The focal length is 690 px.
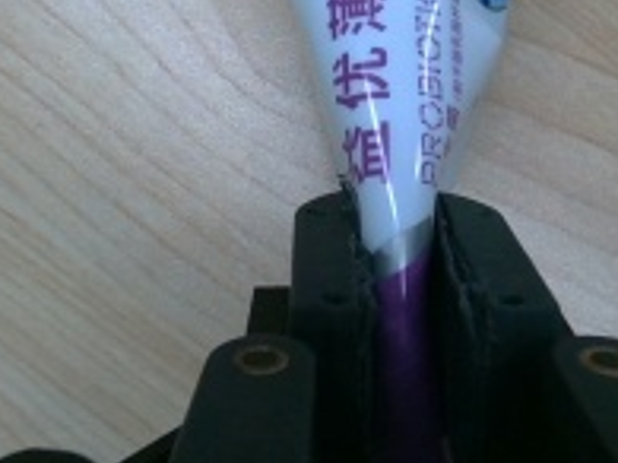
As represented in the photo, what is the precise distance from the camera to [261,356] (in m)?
0.07

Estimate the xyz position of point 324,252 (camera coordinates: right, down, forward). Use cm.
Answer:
(0.2, 0.2, 8.6)

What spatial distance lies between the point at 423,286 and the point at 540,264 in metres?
0.04

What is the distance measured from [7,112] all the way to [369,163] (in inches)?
3.12

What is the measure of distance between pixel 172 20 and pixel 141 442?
0.08 metres

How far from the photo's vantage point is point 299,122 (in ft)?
0.42

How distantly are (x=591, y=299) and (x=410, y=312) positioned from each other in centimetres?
4.6

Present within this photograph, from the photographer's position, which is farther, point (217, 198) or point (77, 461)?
point (217, 198)

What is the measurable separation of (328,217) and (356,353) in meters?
0.02

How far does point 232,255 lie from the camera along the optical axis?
4.91 inches

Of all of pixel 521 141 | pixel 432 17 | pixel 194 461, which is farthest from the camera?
pixel 521 141

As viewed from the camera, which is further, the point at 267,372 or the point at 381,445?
the point at 381,445

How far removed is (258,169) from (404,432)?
5.6cm

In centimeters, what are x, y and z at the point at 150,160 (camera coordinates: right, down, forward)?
(-2.9, -1.3, 12.8)

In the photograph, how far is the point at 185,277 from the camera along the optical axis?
0.410ft

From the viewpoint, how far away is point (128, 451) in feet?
0.40

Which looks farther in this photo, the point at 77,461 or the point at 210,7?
the point at 210,7

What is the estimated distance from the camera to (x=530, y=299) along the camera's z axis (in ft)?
0.24

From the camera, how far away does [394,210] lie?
8.9 centimetres

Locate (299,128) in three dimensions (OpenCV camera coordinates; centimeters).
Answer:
(-0.2, -1.9, 12.7)

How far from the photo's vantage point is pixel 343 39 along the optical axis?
0.284 feet

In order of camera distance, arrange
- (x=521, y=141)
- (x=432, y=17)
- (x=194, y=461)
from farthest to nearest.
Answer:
(x=521, y=141), (x=432, y=17), (x=194, y=461)

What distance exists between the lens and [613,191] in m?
0.12
